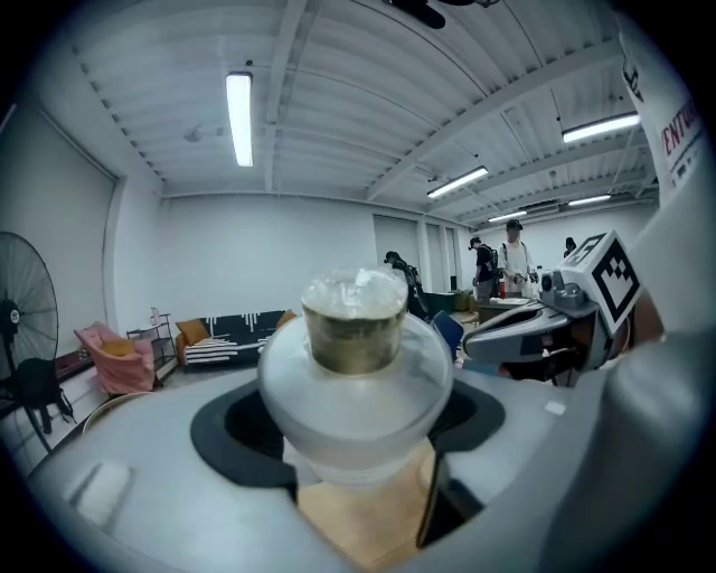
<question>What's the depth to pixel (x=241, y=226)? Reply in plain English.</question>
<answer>From the viewpoint of this photo, pixel (x=241, y=226) is 244.8 centimeters away.</answer>
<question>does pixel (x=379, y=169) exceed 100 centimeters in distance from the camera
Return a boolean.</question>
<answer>True</answer>
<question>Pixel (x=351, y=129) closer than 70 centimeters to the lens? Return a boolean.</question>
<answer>False</answer>
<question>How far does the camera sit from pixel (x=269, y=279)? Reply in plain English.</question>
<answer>The camera sees pixel (x=269, y=279) at a depth of 267.3 centimeters.</answer>
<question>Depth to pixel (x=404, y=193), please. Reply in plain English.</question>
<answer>The distance from the camera to pixel (x=404, y=193) is 344.5 centimeters.</answer>
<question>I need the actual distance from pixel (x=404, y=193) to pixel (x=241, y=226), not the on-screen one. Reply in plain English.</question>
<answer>Straight-line distance, pixel (x=404, y=193) to pixel (x=241, y=226): 336.7 centimeters.</answer>
